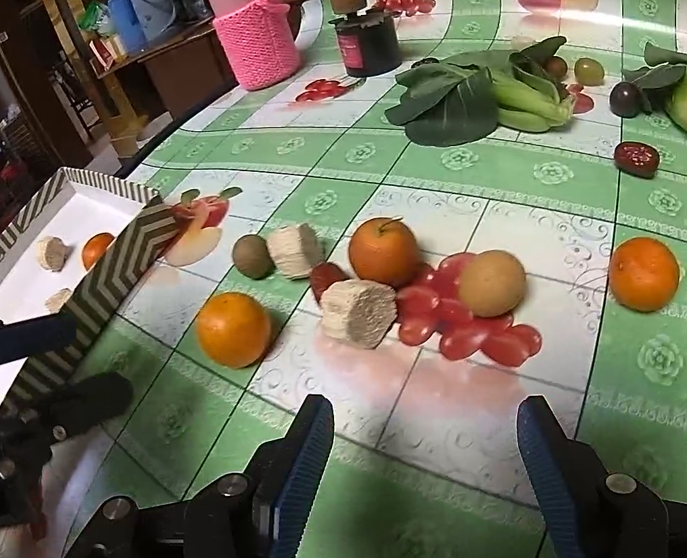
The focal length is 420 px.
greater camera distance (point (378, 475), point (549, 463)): point (378, 475)
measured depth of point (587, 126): 23.2 centimeters
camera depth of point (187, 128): 42.1 centimeters
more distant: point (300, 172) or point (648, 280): point (300, 172)
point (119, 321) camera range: 24.5 centimeters
